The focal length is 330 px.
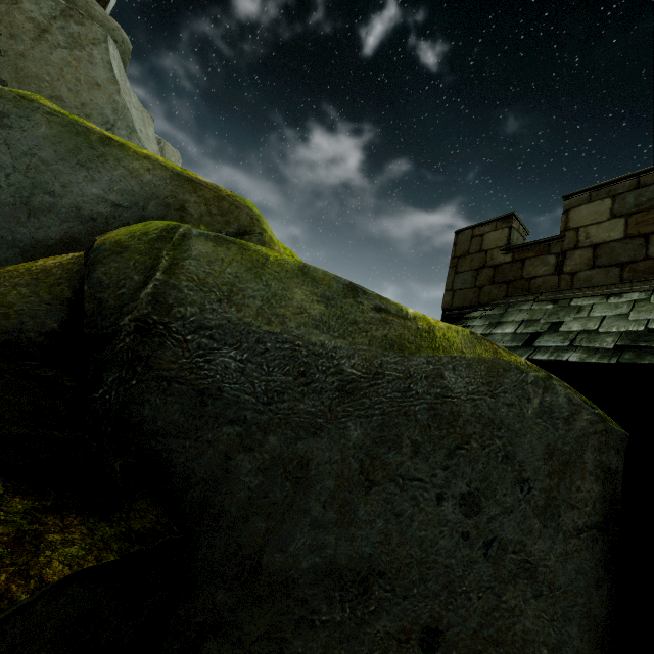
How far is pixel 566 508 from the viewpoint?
2844mm

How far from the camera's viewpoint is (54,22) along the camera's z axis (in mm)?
8195

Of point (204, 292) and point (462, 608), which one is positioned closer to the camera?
point (204, 292)

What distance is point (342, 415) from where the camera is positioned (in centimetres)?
249

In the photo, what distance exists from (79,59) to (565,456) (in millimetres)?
12973

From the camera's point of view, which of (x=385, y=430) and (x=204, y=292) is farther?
(x=385, y=430)

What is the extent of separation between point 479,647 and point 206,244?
12.2 ft

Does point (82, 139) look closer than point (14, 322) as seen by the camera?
No

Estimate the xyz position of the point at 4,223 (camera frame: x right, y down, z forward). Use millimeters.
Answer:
(-2892, -930, 2934)

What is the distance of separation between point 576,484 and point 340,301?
105 inches

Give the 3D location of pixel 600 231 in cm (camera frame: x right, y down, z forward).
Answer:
(428, -150, 512)

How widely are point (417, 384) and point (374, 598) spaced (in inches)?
64.3

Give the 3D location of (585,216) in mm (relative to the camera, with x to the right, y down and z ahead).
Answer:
(4244, -1824, 5379)

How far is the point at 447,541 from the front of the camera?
8.45ft

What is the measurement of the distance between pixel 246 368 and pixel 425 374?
4.66 feet

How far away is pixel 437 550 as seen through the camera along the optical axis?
2561 mm

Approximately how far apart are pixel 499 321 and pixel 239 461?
15.6 ft

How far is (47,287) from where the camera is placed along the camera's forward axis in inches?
98.6

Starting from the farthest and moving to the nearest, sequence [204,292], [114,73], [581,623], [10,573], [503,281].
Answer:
[114,73], [503,281], [581,623], [204,292], [10,573]

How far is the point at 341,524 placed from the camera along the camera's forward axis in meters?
2.47

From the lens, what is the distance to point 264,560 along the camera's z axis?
2379mm

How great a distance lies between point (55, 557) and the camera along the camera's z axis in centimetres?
137

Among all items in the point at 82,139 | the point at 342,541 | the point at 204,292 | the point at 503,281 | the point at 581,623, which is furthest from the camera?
the point at 503,281
